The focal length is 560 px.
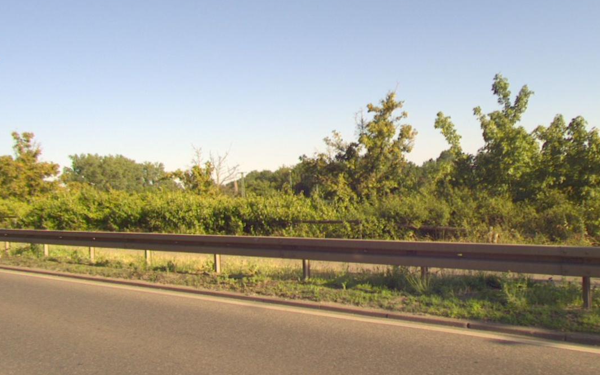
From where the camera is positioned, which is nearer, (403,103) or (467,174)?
(467,174)

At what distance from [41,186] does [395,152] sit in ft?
73.4

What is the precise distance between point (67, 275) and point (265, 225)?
4.85 meters

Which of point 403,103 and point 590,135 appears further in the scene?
point 403,103

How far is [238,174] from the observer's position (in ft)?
87.1

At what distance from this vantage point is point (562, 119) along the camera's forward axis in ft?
37.8

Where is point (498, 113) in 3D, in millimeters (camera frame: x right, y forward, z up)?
(4974, 13575, 1801)

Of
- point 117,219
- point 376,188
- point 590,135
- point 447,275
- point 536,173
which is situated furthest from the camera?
point 117,219

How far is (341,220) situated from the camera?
1274cm

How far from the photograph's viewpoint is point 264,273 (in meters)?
9.43

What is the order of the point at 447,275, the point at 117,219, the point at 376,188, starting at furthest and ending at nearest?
the point at 117,219 > the point at 376,188 > the point at 447,275

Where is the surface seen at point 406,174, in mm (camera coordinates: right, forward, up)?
(3089, 15957, 364)

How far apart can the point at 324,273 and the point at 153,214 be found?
9.37m

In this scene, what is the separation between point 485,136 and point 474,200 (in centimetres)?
308

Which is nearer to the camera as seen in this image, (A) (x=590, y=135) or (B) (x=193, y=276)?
(B) (x=193, y=276)

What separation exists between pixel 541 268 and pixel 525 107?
9152mm

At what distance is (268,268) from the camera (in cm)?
1030

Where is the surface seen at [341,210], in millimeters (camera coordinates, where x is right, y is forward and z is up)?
(1061, 14064, -575)

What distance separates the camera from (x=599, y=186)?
10720 mm

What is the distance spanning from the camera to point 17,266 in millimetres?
12855

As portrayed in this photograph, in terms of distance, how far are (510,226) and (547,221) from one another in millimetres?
1341

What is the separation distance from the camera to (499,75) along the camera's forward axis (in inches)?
550

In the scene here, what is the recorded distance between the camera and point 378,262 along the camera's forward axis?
22.8ft
